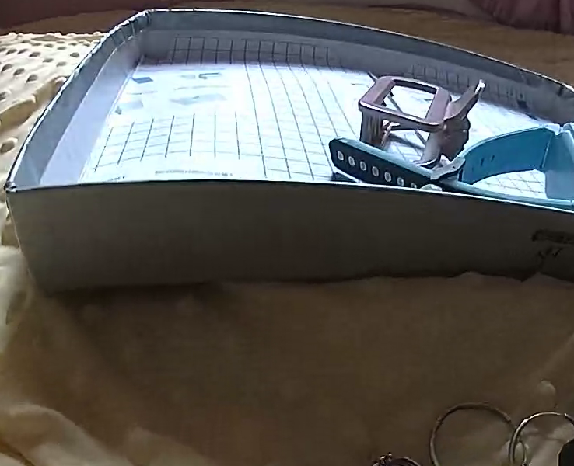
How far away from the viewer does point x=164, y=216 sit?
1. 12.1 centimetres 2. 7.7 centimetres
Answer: 1
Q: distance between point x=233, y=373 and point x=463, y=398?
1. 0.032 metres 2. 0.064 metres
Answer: 2
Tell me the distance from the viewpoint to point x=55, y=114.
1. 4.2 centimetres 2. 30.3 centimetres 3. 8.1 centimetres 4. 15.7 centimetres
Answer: 4
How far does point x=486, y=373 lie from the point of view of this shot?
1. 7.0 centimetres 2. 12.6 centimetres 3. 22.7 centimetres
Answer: 2
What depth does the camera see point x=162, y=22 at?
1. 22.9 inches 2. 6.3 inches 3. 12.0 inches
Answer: 3
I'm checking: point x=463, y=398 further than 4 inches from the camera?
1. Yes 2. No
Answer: 1
